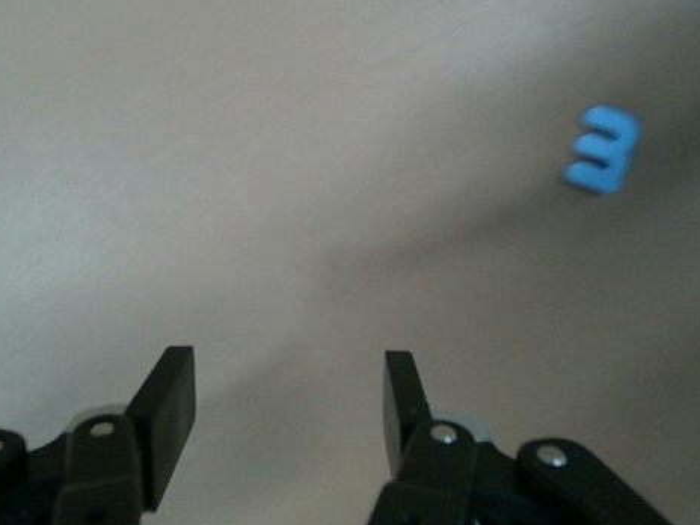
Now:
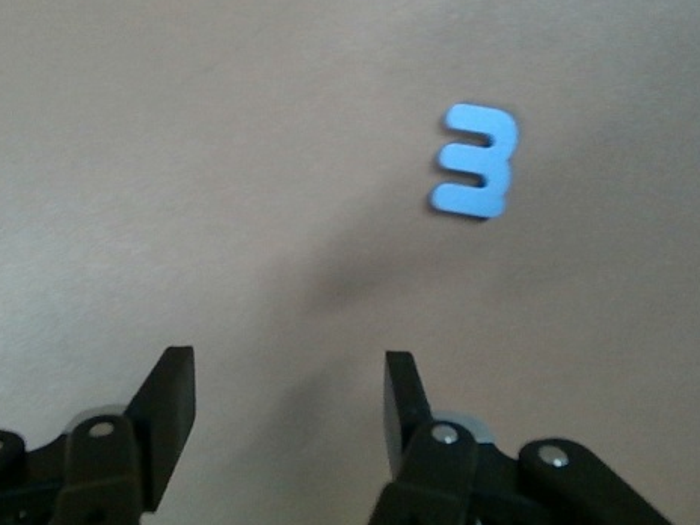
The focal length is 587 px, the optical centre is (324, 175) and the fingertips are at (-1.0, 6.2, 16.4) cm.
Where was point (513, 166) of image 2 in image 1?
[633, 155]
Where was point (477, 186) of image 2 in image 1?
[601, 168]
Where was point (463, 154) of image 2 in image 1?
[593, 145]
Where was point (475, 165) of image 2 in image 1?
[602, 153]
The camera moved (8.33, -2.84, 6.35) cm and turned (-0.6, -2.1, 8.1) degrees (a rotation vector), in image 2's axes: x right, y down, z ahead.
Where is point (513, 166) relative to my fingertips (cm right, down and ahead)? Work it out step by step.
In image 1: (633, 155)
Lens distortion: small
With the camera's turn undone = (633, 155) rotated by (0.6, 2.1, -8.1) degrees = (655, 103)
Shift in x = 655 - 513 = 142 px
Pixels from centre = 655 - 324 = 331 px
Depth = (focal length · move right - pixels from centre · move ahead) / shift = (587 · 8.33 - 331 · 6.35) / 142 = (4889.71 - 2101.85) / 142 = 2787.86 / 142 = 19.6 cm
Right of the camera = (x - centre x) · depth / focal length = (513 - 324) · 19.6 / 587 = 6.3 cm
Down from the camera = (y - centre y) · depth / focal length = (166 - 175) · 19.6 / 587 = -0.3 cm
Offset = (right, down, depth) - fingertips = (6.3, -0.3, 19.6) - (-1.0, 6.2, 16.4) = (7.3, -6.5, 3.2) cm
Between the fingers? no
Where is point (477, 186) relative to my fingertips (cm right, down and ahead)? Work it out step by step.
In image 1: (601, 168)
Lens distortion: small
With the camera's turn undone = (601, 168) rotated by (0.6, 2.1, -8.1) degrees = (624, 120)
Shift in x = 624 - 477 = 147 px
Pixels from centre = 624 - 324 = 300 px
Depth = (focal length · move right - pixels from centre · move ahead) / shift = (587 · 8.33 - 300 · 6.35) / 147 = (4889.71 - 1905) / 147 = 2984.71 / 147 = 20.3 cm
Right of the camera = (x - centre x) · depth / focal length = (477 - 324) · 20.3 / 587 = 5.3 cm
Down from the camera = (y - centre y) · depth / focal length = (186 - 175) · 20.3 / 587 = 0.4 cm
Offset = (right, down, depth) - fingertips = (5.3, 0.4, 20.3) - (-1.0, 6.2, 16.4) = (6.3, -5.8, 3.9) cm
Between the fingers? no
